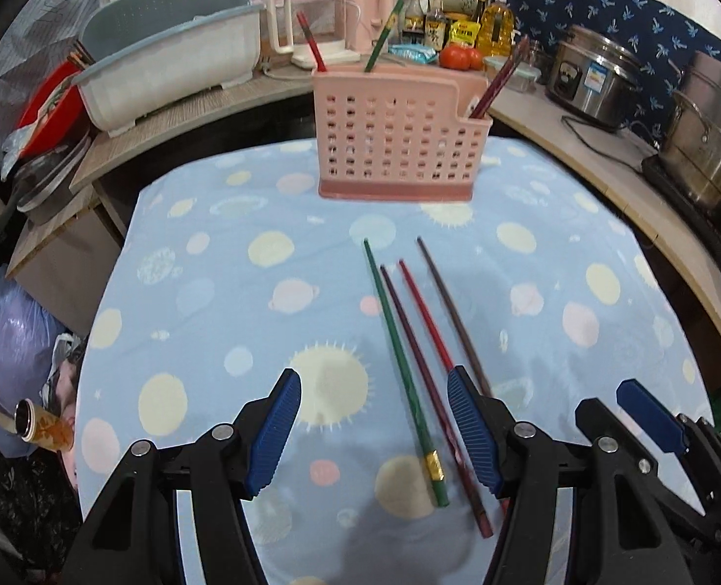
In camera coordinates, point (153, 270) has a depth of 27 cm.
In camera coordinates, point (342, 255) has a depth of 28 cm.
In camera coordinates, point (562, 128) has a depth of 46 cm.
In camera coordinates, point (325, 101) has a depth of 24 cm.
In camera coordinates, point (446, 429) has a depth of 19 cm.
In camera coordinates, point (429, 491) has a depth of 16 cm.
